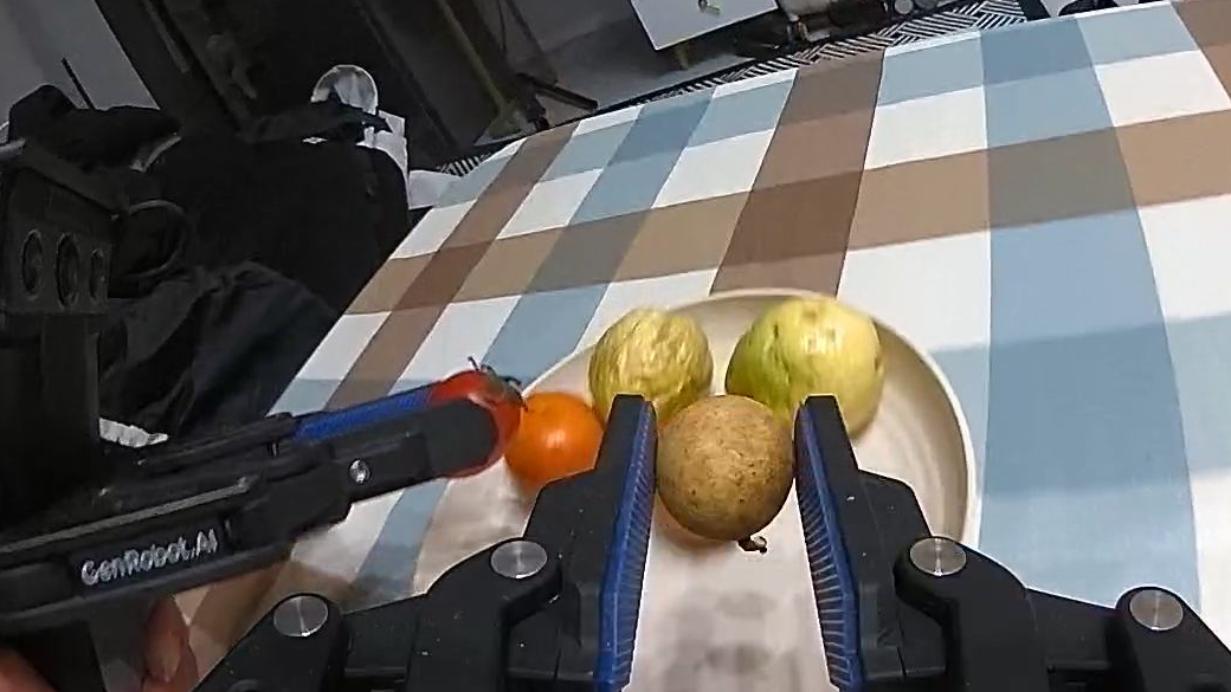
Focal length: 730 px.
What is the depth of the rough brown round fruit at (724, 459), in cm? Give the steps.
Physical size ≈ 2.6 cm
Opposite edges: (719, 543), (729, 394)
Apparent size = √((729 - 719)² + (543 - 394)²) = 149 px
Depth = focal length × physical size / apparent size = 730 × 2.6 / 149 = 12.7 cm
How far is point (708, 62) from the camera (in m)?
1.880
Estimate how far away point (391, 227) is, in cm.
81.8
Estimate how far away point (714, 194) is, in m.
0.412
